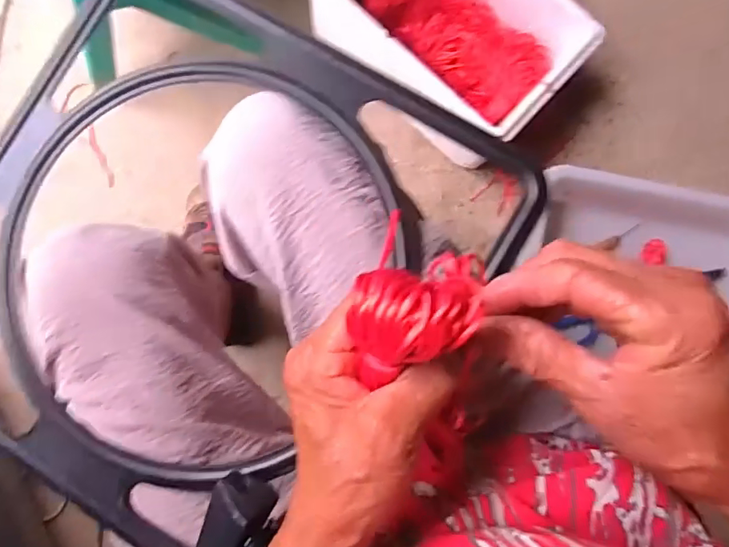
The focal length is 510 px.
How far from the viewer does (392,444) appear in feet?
0.693

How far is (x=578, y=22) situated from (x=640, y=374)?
623mm

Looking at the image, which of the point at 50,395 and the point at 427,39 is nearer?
the point at 50,395

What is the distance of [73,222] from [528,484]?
0.730 metres

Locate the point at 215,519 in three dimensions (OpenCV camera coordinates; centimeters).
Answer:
(-8.2, 13.3, 28.0)

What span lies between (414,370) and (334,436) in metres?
0.044

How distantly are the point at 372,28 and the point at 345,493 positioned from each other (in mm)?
605

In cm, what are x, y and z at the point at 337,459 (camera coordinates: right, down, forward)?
(-1.2, 7.7, 21.9)

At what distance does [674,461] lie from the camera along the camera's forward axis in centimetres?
21.2

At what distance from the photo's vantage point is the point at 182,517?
12.63 inches

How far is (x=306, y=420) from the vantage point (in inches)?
8.99

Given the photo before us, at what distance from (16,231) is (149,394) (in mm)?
138

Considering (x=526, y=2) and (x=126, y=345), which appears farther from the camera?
(x=526, y=2)

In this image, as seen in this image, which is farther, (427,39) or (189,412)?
(427,39)

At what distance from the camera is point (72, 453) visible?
1.025ft

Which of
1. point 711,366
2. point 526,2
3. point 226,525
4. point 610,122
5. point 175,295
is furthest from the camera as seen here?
point 610,122

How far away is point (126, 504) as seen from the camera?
0.314 metres

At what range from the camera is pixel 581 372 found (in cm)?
22.1

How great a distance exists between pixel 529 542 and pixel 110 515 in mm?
242

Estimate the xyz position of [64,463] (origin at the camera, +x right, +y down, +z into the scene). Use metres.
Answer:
(-0.188, 0.118, 0.311)

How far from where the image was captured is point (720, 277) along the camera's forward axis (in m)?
0.842

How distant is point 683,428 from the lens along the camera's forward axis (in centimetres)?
20.8

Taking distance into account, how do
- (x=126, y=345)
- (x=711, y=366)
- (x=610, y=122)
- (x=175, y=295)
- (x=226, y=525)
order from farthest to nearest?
(x=610, y=122)
(x=175, y=295)
(x=126, y=345)
(x=226, y=525)
(x=711, y=366)
